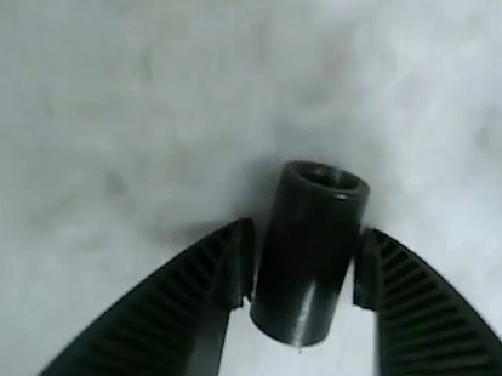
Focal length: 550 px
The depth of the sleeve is 119mm.
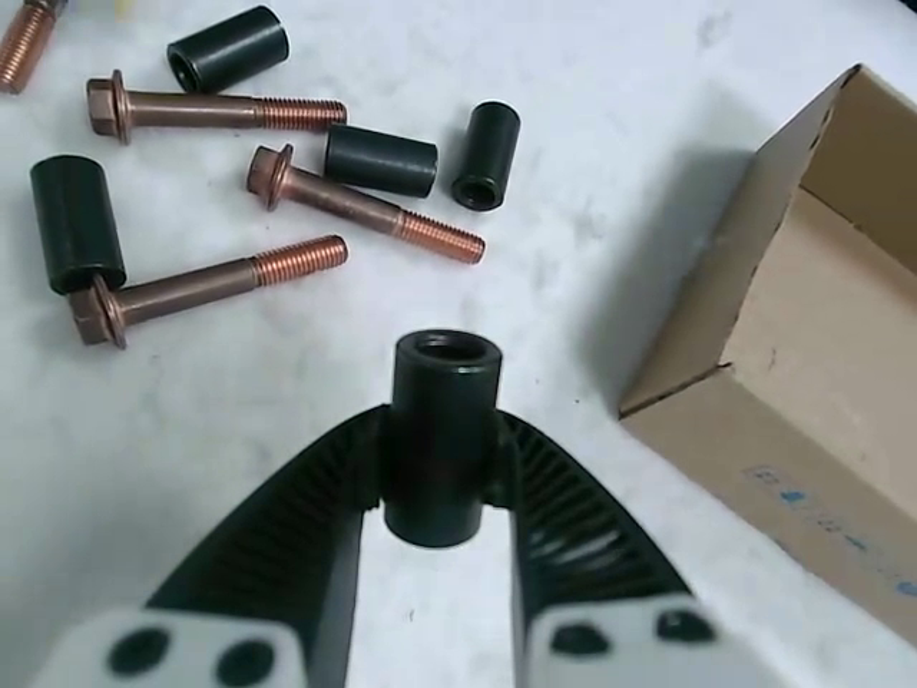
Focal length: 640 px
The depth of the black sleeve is 115mm.
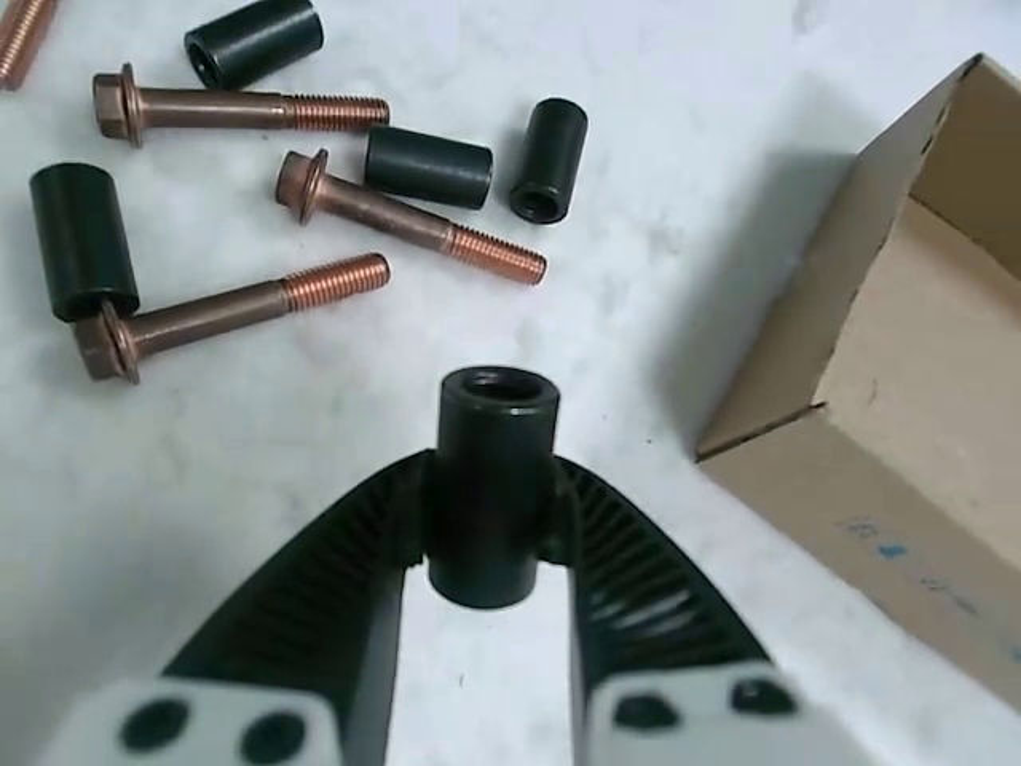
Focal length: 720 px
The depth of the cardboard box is 225mm.
